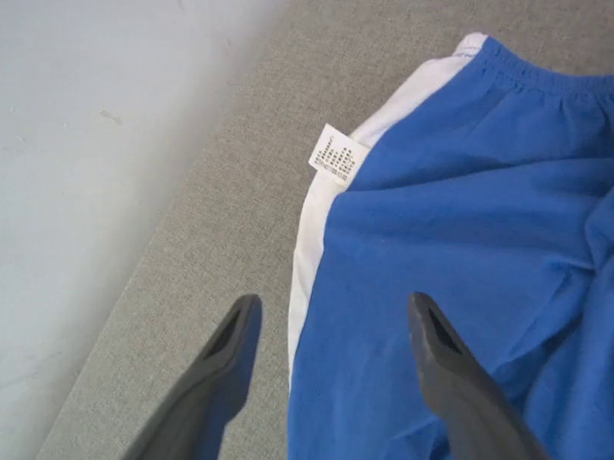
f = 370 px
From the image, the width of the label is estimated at 2.3 centimeters.
